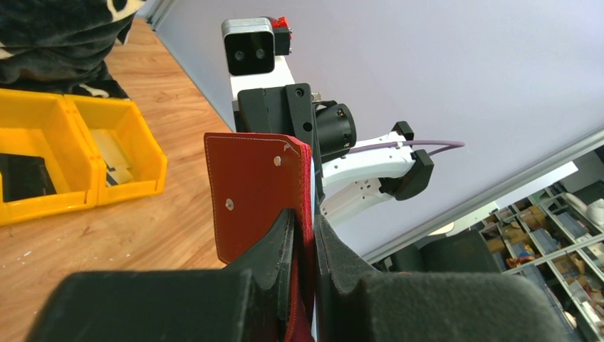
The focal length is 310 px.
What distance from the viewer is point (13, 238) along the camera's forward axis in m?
0.400

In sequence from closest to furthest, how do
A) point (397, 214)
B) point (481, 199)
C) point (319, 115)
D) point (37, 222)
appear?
point (319, 115) → point (37, 222) → point (481, 199) → point (397, 214)

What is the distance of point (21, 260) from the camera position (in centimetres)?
39.4

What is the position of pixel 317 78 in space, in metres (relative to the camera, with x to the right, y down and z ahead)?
(0.028, -0.273, 0.872)

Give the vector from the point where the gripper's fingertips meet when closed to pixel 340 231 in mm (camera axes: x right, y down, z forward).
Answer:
(107, 169, 851)

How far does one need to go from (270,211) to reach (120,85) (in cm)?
71.1

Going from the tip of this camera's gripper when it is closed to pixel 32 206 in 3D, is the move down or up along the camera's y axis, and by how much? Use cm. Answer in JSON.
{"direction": "down", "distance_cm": 2.4}

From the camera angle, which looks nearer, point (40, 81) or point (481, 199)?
point (40, 81)

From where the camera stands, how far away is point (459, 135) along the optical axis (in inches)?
31.48

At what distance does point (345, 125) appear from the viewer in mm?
356

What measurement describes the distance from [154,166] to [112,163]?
7.2 cm

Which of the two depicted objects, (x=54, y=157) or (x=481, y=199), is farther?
(x=481, y=199)

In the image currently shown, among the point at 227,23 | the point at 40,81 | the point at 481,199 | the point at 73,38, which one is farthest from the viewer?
the point at 481,199

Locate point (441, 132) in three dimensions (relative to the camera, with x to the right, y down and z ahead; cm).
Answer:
(35.6, -11.1, 81.1)

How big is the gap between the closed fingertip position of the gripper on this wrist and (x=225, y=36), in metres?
0.172

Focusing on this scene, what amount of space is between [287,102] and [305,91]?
0.018 metres

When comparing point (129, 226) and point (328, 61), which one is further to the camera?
point (328, 61)

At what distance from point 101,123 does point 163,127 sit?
0.510 ft

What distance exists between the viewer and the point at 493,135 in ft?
2.540

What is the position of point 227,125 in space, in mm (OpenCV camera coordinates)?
(-239, -145, 920)

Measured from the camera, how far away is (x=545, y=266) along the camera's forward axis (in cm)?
443.3

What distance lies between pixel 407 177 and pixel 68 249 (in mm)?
521

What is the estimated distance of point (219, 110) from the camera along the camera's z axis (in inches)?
39.30

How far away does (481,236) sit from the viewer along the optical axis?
270.4 cm

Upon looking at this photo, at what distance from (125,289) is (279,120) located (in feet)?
0.758

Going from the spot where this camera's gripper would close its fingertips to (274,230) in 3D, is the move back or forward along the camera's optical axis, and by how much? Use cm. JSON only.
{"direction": "back", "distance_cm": 4.0}

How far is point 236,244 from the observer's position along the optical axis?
6.62 inches
